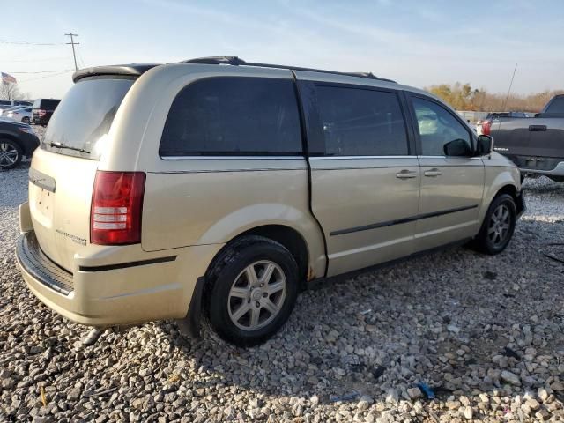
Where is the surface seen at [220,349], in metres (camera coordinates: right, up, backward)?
(-0.42, -0.94, -2.98)

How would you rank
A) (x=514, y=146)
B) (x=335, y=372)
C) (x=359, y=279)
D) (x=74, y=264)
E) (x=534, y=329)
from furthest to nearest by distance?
(x=514, y=146), (x=359, y=279), (x=534, y=329), (x=335, y=372), (x=74, y=264)

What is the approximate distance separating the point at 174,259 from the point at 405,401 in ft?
5.11

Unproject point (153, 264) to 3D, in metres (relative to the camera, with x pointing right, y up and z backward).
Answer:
(-0.71, -0.29, -2.43)

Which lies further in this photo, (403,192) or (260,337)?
(403,192)

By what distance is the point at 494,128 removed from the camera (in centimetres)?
869

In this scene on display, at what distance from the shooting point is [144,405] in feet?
8.07

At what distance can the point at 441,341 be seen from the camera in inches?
125

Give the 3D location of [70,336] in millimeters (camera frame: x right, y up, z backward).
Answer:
(-1504, -889, -3131)

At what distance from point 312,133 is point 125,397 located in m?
2.04

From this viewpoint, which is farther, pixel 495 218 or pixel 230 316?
pixel 495 218

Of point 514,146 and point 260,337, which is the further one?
point 514,146

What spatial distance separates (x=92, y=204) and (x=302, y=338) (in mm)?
1729

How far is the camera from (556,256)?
4902 mm

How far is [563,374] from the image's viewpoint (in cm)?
274

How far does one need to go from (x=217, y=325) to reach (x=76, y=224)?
1054mm

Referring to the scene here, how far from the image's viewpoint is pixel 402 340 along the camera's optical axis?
3162 mm

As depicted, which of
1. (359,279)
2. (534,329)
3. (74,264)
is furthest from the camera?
(359,279)

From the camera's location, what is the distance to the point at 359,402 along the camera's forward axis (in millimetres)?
2518

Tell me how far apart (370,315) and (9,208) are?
623cm

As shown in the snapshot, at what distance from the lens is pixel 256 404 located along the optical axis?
2502 mm

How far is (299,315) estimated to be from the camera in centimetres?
350

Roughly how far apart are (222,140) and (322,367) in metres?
1.59
